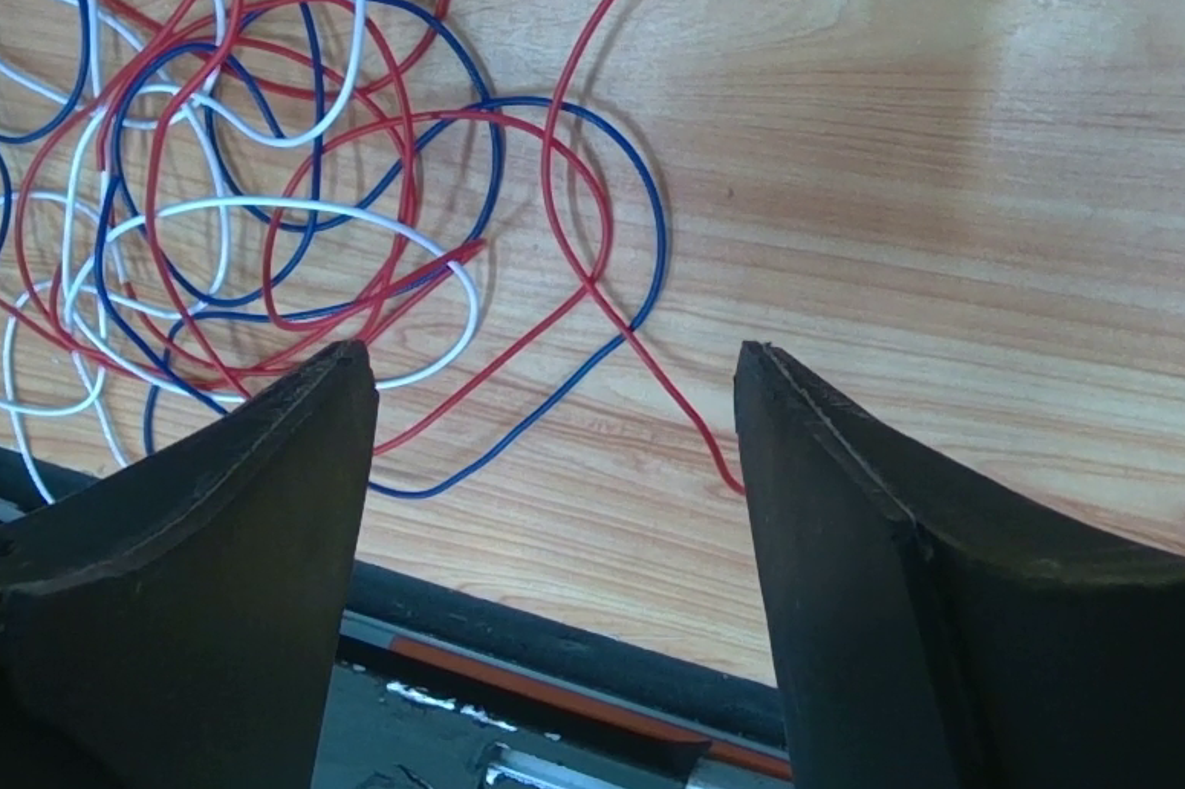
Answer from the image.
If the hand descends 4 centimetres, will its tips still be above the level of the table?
yes

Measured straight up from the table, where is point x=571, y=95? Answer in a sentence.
Relative to the table, the height of point x=571, y=95 is 0.0 centimetres.

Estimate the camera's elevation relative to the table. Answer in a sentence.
The lens's height over the table is 19.7 centimetres.

